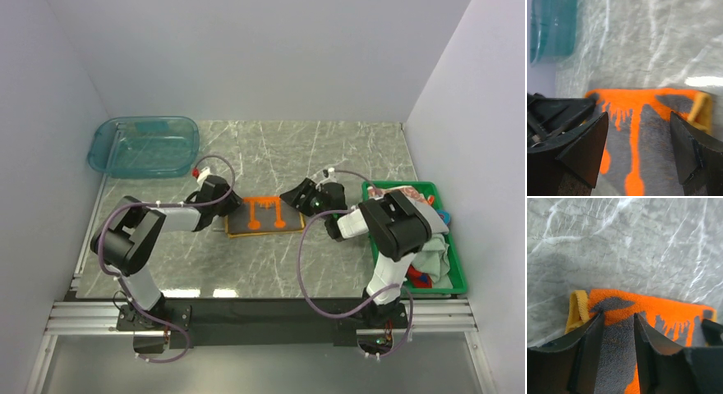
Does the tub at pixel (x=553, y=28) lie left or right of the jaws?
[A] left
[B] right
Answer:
[A]
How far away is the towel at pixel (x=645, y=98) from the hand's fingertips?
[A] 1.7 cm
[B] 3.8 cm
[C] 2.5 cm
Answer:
[B]
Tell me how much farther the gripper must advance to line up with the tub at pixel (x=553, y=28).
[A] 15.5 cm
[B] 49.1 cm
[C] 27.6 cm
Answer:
[C]
